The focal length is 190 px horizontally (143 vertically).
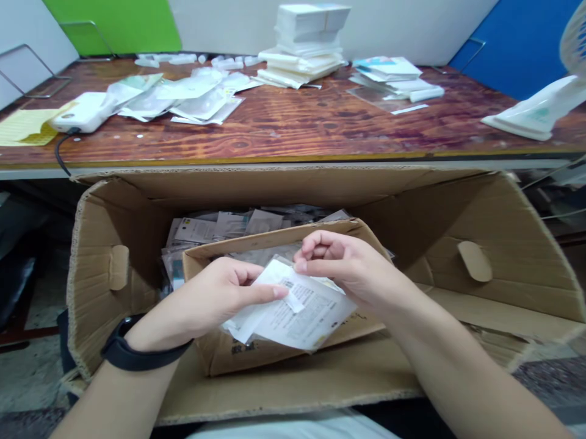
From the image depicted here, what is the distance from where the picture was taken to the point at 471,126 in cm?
44.5

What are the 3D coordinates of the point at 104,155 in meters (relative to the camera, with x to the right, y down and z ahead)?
(-0.304, -0.137, 0.261)

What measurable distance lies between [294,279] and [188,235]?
0.416 m

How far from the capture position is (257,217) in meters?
0.524

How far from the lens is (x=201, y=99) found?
0.342 metres

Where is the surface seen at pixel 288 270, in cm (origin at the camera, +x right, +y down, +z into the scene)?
(-0.6, 6.8, 19.5)

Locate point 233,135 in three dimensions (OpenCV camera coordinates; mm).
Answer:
(-109, -204, 335)

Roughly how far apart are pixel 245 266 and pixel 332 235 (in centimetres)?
10.0

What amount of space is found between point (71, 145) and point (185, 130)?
7.59 inches

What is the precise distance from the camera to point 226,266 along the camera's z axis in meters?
0.168

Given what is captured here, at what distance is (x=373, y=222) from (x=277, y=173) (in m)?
0.498

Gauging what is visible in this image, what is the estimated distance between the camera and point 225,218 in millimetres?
534

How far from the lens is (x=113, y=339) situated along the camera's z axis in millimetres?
120

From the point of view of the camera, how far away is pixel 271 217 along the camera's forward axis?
21.10 inches

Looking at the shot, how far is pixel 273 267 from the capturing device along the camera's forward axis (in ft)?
0.624

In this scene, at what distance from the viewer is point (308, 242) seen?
20.8cm

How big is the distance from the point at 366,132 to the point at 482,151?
20.2cm
